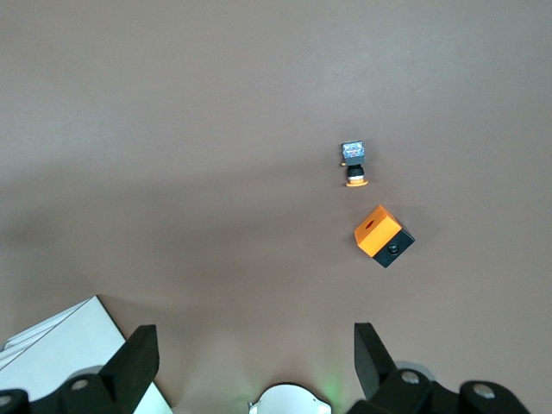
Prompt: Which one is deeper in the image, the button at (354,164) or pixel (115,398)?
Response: It's the button at (354,164).

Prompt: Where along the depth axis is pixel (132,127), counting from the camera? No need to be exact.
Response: Its depth is about 63 centimeters.

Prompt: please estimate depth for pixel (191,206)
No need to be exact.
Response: It's 66 centimeters away.

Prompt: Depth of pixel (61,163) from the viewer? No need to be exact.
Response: It's roughly 67 centimeters from the lens.

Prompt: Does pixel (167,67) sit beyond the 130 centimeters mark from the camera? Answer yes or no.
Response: no

